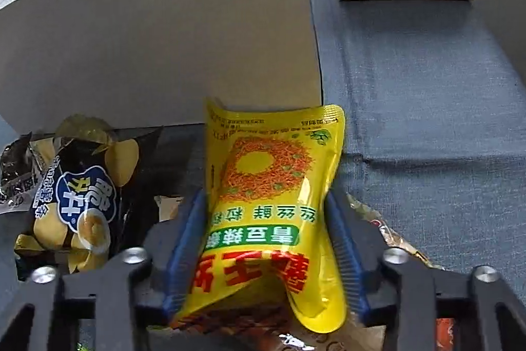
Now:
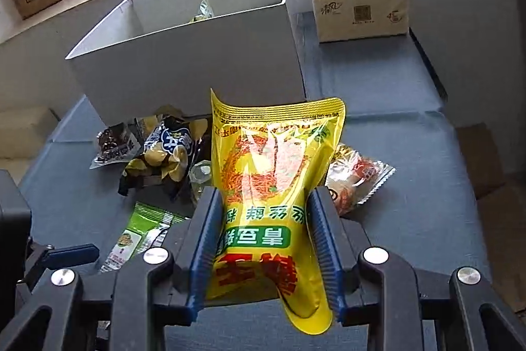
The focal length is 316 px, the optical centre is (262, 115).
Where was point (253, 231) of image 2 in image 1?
moved
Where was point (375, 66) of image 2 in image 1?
[439, 50]
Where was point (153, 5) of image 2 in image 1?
out of view
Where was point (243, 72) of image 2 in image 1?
[199, 60]
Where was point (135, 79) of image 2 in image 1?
[25, 72]
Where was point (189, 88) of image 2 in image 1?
[105, 88]
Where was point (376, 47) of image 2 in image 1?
[432, 15]
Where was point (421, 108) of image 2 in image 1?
[524, 144]
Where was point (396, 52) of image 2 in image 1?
[465, 28]
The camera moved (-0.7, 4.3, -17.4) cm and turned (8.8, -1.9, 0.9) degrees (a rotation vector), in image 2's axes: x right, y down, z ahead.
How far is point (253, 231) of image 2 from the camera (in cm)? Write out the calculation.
In image 1: it moved, so can't triangulate
Estimated depth ≈ 10.2 cm
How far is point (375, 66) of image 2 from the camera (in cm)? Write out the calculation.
In image 1: (439, 50)
Lens distortion: too large to triangulate
Estimated depth ≈ 37.6 cm
